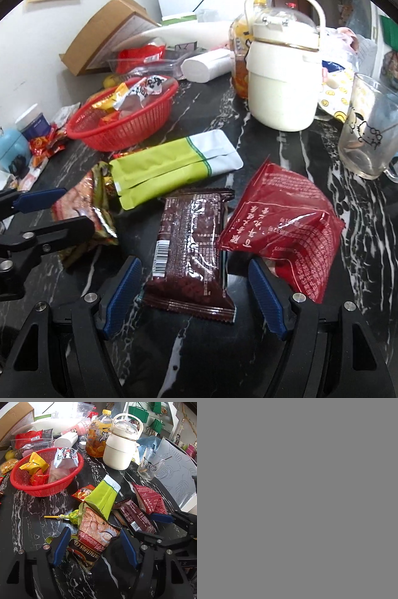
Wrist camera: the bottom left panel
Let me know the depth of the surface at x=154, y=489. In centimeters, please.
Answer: 29.3 centimeters
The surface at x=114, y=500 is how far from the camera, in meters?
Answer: 0.218 meters
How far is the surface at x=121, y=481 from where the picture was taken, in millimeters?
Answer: 272 millimeters
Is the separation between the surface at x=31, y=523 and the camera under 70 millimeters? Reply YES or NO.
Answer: NO
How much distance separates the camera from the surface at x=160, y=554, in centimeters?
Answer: 6.3 centimeters
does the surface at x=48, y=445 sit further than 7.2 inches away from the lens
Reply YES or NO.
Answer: YES
